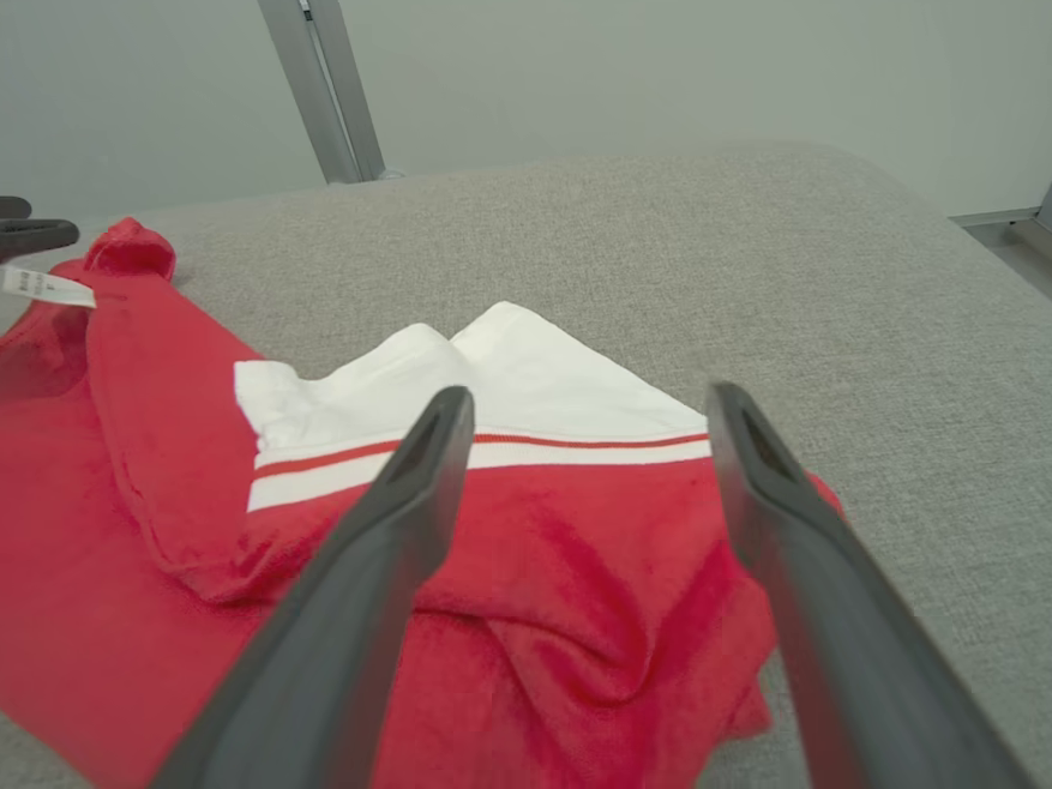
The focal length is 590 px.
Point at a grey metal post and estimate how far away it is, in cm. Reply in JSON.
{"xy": [310, 56], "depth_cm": 57.2}
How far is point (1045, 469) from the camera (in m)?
0.20
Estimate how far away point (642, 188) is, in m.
0.36
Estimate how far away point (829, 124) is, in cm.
71.9
